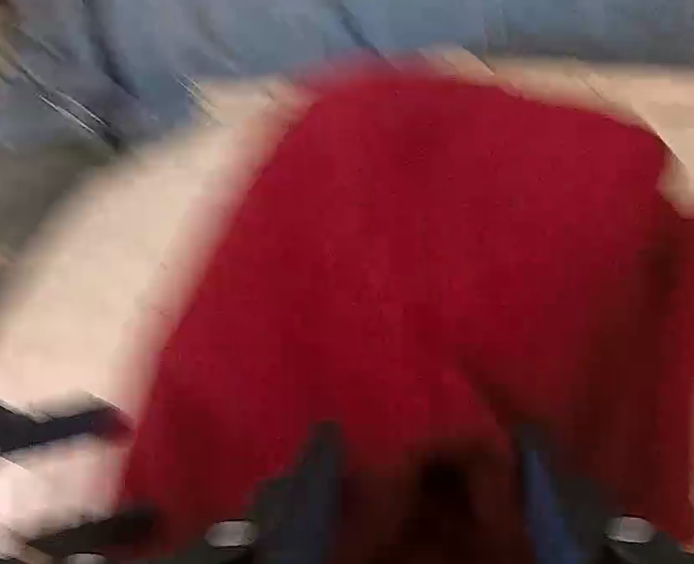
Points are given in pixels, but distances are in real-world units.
Going straight from the spot at pixel (557, 122) to the spot at pixel (67, 398) covers 11.3 inches.
Measured from the camera, the spot at pixel (251, 123) is 16.1 inches away.
The estimated depth of the spot at pixel (221, 186) from the camera is 14.0 inches.
In this image, the depth of the spot at pixel (598, 53) is roughly 11.9 inches.
The estimated depth of the spot at pixel (557, 122) from the camera is 6.4 inches.
From the look of it, the spot at pixel (67, 398) is 10.6 inches from the camera.
The spot at pixel (226, 140) lies at roughly 15.7 inches from the camera.
